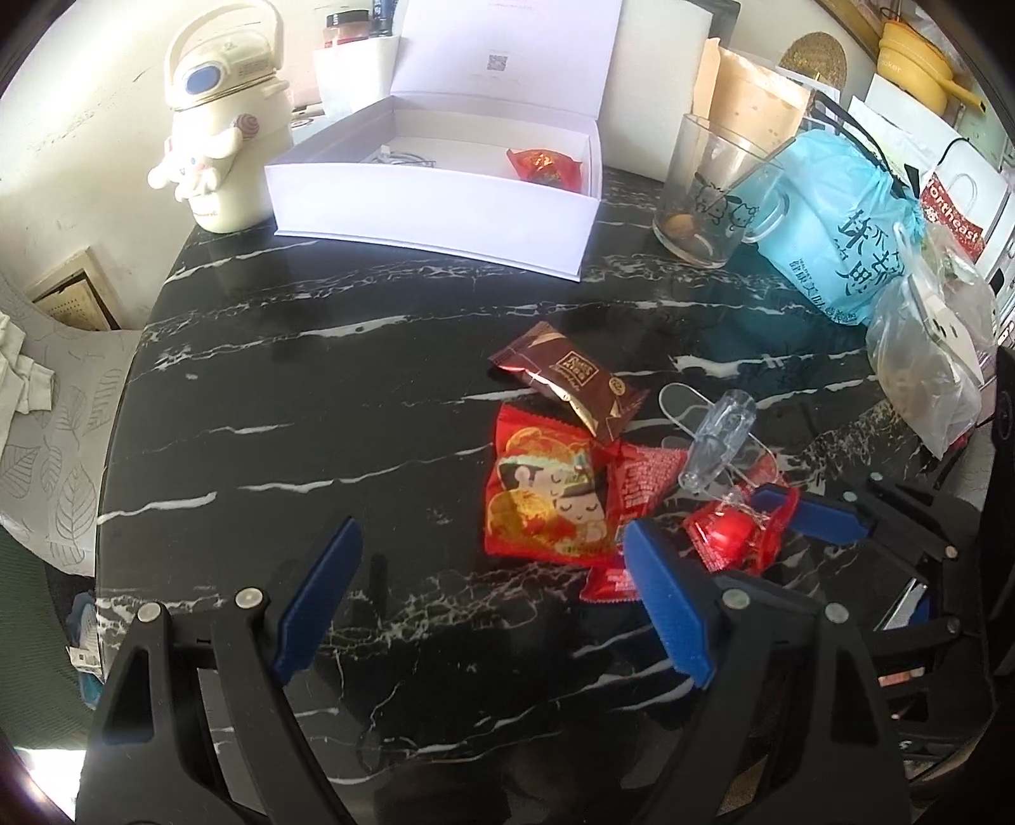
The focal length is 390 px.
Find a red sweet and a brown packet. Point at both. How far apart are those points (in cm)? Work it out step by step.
Red sweet: at (543, 165), depth ≈ 27.5 cm
Brown packet: at (571, 375), depth ≈ 17.5 cm
Gap in the image plane ≈ 18.4 cm
Depth gap = 27.5 - 17.5 = 10.0 cm
Straight-line distance = sqrt(gap in the image plane^2 + depth gap^2) = sqrt(18.4^2 + 10.0^2) = 20.9 cm
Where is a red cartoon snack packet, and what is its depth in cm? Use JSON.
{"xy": [545, 501], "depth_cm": 13.0}
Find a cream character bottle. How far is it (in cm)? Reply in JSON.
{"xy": [215, 146], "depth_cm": 15.5}
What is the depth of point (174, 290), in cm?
20.1
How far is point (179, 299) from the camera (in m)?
0.197
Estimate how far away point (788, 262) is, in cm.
27.7
